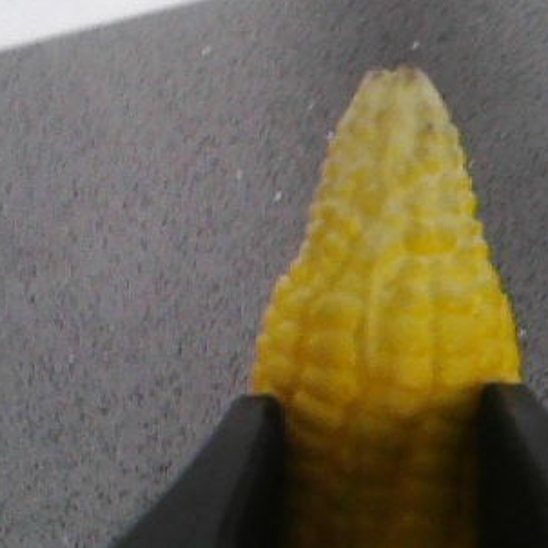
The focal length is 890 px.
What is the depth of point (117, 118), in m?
0.491
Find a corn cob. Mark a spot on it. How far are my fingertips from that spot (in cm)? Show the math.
Where the fingertips would meet: pixel (380, 449), depth: about 12.0 cm
Corn cob: pixel (389, 325), depth: about 11.0 cm
Ahead = object depth - fingertip depth = 11.0 - 12.0 = -1.0 cm
Right of the fingertips: about 0.1 cm
Down from the fingertips: about -1.8 cm
Straight-line distance = sqrt(ahead^2 + right^2 + down^2) = sqrt((-1.0)^2 + 0.1^2 + (-1.8)^2) = 2.1 cm
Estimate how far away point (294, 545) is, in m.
0.110
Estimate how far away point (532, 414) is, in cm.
10.7
